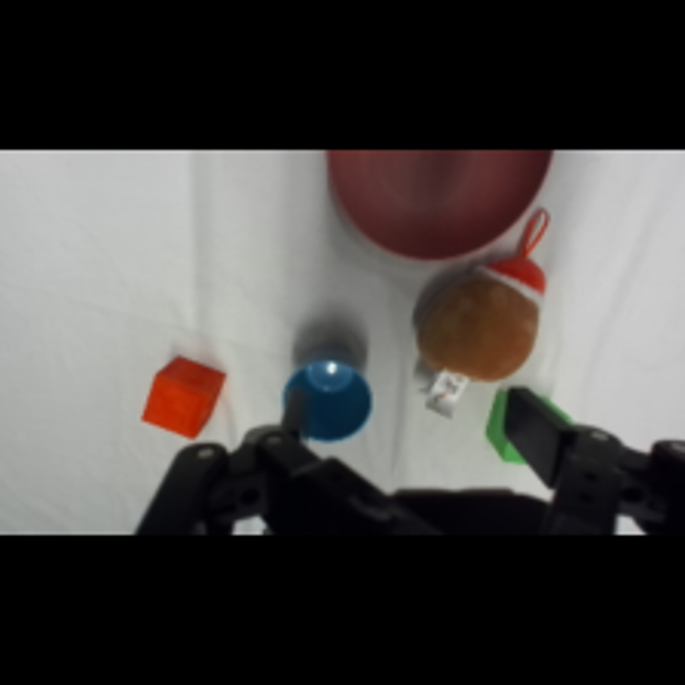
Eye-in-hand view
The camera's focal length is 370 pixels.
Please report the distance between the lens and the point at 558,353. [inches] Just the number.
15.6

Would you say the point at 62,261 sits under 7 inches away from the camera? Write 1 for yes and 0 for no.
0

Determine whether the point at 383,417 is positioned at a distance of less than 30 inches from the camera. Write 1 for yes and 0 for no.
1

